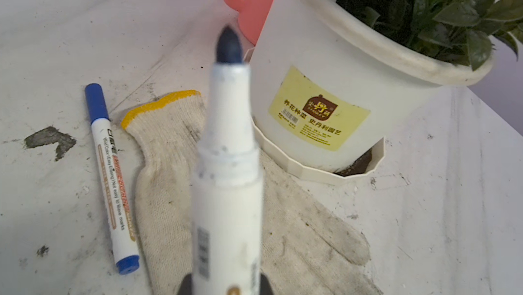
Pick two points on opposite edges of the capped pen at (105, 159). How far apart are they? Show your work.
True size: about 13.8 cm
Edge pixels: (89, 84), (130, 273)
Size in pixels = sqrt((130 - 89)^2 + (273 - 84)^2) = 193 px
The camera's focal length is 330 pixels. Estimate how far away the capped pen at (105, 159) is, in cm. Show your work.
Distance = focal length * true size / size in pixels = 330 * 13.8 / 193 = 23.6 cm
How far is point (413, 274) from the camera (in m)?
0.266
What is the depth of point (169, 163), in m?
0.245
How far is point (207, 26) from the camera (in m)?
0.387
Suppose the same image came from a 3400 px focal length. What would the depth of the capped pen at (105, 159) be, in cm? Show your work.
Distance = focal length * true size / size in pixels = 3400 * 13.8 / 193 = 243.1 cm
